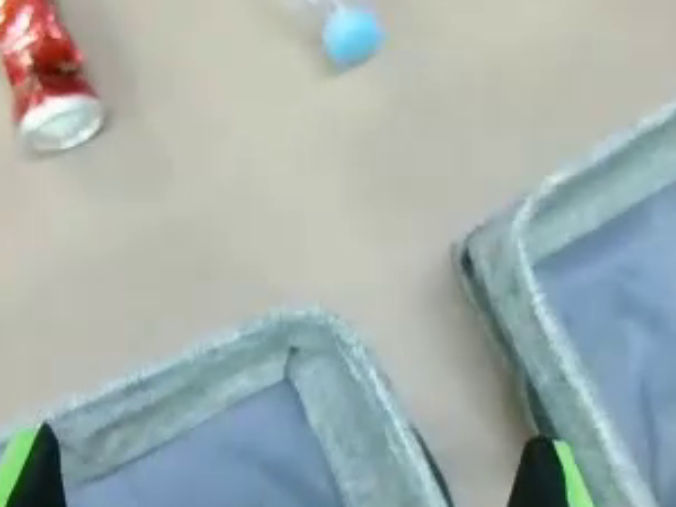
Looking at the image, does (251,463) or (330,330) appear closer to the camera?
(330,330)

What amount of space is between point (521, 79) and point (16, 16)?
0.293 metres

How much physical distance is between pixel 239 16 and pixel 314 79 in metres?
0.062

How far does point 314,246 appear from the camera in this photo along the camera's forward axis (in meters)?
0.445

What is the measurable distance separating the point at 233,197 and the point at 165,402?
0.127 meters

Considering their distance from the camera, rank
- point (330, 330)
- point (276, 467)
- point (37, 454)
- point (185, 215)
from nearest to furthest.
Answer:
1. point (37, 454)
2. point (330, 330)
3. point (276, 467)
4. point (185, 215)

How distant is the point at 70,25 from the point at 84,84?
7.2 cm

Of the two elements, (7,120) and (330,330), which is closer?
(330,330)

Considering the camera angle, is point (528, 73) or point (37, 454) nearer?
point (37, 454)

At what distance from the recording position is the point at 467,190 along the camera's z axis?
0.449 meters

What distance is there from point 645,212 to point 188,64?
0.276 m

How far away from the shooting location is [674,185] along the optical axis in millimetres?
437

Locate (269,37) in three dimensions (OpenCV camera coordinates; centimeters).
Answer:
(-3.9, -12.8, 47.1)

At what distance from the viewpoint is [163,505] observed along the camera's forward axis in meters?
0.409

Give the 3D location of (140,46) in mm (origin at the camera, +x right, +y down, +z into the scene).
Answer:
(-117, -126, 474)

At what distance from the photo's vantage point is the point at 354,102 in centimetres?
46.1

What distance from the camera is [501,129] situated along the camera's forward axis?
456 mm

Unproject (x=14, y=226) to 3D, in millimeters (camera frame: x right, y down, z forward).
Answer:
(-188, -16, 452)

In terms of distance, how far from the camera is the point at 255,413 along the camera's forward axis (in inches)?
16.37

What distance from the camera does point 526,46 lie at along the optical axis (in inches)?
18.32

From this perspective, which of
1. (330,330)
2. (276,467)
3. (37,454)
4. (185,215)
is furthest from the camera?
(185,215)

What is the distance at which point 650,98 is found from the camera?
18.00 inches

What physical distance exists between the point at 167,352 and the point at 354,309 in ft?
0.342
